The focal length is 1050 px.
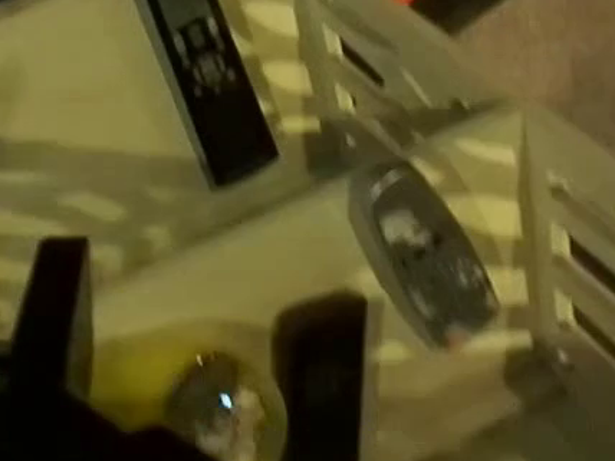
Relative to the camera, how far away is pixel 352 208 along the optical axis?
2.044ft

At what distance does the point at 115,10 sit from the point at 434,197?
33.2cm

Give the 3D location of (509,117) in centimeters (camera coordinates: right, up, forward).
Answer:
(11.5, 6.7, 62.7)

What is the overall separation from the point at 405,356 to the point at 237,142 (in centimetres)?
26.8

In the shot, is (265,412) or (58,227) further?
(58,227)

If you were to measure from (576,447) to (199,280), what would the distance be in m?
0.303

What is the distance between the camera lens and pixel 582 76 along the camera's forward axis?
1.815 meters

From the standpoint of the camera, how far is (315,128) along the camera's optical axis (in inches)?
38.53

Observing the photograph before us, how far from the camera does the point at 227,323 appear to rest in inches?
24.71

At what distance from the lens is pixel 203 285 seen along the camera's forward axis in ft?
1.984

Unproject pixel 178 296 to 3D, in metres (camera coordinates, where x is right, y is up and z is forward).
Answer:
(-0.074, -0.037, 0.600)

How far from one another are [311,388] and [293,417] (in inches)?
0.90

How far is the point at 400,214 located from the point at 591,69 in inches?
50.53

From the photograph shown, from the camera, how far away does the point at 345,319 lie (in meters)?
0.656

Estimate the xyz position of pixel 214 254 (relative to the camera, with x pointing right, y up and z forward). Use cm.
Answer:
(-5.3, -1.4, 59.8)

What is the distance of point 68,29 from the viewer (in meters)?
0.808

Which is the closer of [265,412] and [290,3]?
[265,412]

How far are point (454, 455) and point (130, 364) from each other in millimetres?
262

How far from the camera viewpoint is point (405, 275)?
64.8cm

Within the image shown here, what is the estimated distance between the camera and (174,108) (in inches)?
35.04
